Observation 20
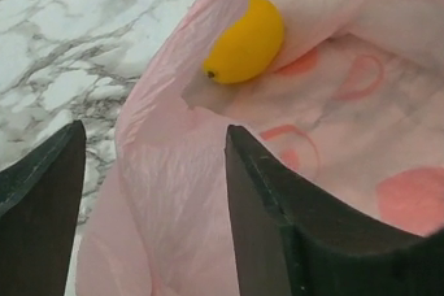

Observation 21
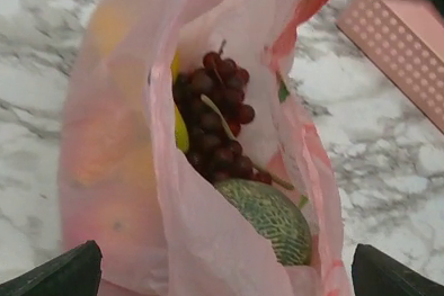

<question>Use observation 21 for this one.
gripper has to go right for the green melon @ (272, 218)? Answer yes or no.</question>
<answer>Yes</answer>
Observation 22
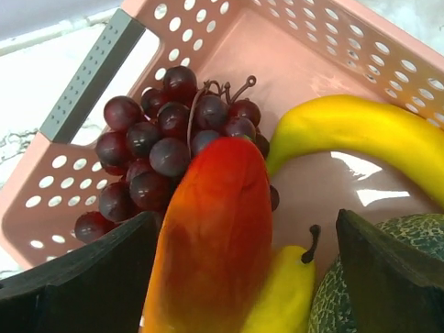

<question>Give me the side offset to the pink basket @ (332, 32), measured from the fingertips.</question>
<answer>Approximately 0.04 m to the right.</answer>
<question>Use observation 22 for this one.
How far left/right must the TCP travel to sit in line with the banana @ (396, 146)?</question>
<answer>0.08 m to the right to line up with the banana @ (396, 146).</answer>
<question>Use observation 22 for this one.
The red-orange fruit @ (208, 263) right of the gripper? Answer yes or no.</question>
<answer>No</answer>
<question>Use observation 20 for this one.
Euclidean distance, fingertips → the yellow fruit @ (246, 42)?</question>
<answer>It measures 0.27 m.</answer>
